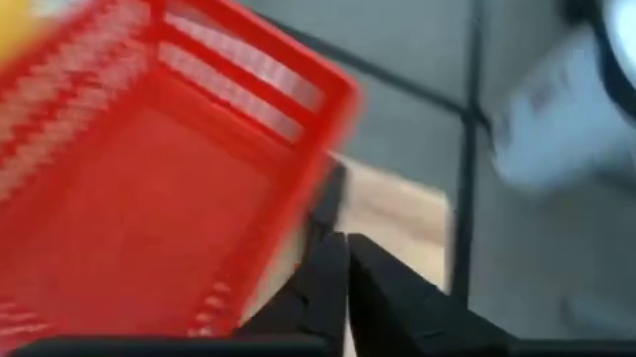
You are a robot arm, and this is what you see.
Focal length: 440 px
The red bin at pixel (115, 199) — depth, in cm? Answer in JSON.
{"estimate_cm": 25.7}
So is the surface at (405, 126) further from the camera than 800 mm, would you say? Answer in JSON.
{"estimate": true}
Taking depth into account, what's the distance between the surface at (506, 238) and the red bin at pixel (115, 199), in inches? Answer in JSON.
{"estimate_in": 59.0}
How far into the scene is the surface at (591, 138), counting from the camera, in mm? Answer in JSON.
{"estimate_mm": 1301}
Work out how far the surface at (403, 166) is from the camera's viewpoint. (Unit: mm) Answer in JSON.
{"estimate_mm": 1496}
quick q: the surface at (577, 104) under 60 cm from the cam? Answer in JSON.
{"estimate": false}
